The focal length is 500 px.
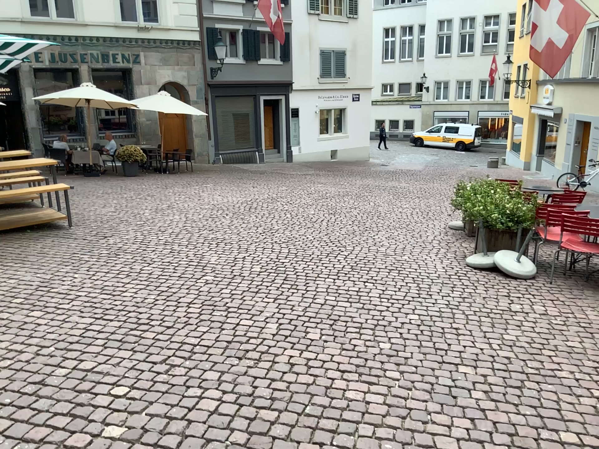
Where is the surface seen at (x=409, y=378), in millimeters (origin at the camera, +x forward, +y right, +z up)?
(3145, 727, -974)

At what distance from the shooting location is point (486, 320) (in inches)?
167

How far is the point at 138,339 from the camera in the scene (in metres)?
3.61

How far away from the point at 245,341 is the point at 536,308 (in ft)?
9.02

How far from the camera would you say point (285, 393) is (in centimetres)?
292

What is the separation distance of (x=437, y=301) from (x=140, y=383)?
288cm

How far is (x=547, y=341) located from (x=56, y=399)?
3.45 m

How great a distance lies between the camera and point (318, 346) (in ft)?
11.9

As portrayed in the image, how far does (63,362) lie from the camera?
320 centimetres

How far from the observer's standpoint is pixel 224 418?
2621 mm

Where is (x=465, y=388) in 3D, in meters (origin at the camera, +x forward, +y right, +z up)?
(3.05, 1.05, -1.00)

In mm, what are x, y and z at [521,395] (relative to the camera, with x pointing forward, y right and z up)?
(2994, 1367, -1026)

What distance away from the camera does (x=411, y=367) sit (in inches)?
131

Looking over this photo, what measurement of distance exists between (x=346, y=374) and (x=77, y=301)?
2.57 meters

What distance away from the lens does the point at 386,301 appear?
15.4 feet

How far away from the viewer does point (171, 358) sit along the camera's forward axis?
131 inches
